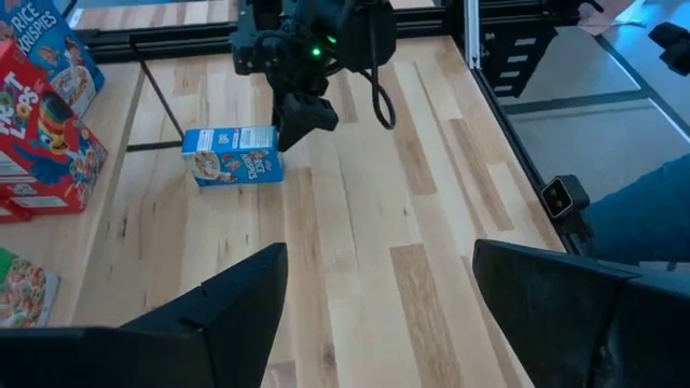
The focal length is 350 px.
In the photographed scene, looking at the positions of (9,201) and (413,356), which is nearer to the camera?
(9,201)

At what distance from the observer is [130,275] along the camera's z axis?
1.415 feet

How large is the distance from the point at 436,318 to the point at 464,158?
256mm

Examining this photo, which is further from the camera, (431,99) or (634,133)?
(634,133)

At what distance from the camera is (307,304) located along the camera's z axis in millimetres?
418

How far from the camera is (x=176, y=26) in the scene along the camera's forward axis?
26.87 inches

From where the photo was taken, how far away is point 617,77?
2076 millimetres

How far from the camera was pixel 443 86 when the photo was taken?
2.098 feet

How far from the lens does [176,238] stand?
46.0cm

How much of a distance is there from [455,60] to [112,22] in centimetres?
70.8

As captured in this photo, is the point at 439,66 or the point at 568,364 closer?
the point at 568,364

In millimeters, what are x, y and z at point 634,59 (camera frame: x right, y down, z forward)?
(1804, -867, 2176)

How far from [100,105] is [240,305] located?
0.42m

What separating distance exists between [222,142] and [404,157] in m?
0.27

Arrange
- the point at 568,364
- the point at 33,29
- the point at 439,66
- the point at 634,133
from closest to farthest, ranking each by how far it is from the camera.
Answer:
1. the point at 568,364
2. the point at 33,29
3. the point at 439,66
4. the point at 634,133

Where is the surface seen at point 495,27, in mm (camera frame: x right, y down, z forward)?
(312, -360, 734)

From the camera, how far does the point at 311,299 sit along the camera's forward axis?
422 millimetres

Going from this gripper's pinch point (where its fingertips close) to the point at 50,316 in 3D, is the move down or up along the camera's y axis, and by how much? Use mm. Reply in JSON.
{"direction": "down", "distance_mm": 70}

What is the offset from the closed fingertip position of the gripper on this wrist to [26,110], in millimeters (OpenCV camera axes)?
(-243, -82, 140)

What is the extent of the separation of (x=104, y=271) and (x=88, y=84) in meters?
0.22

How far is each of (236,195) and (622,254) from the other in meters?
0.85

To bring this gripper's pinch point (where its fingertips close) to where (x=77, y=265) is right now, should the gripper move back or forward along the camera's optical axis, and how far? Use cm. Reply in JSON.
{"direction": "forward", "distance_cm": 17.2}

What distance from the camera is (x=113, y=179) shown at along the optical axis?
1.099ft

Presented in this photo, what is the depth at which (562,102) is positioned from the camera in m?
1.94

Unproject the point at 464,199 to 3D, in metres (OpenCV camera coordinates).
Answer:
(0.167, 0.004, 0.505)

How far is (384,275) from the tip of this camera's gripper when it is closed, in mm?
342

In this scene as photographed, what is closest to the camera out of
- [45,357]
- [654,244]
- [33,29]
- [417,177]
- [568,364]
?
[45,357]
